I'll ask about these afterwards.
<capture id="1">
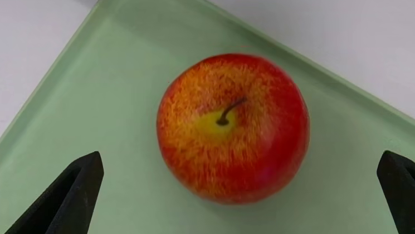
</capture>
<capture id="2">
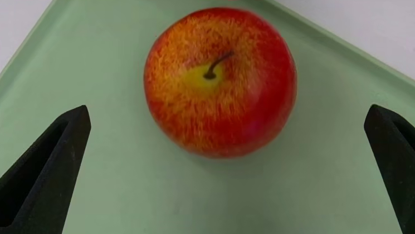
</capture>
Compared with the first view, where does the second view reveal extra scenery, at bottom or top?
Bottom.
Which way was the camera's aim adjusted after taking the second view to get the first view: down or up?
Up.
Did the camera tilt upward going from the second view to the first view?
Yes.
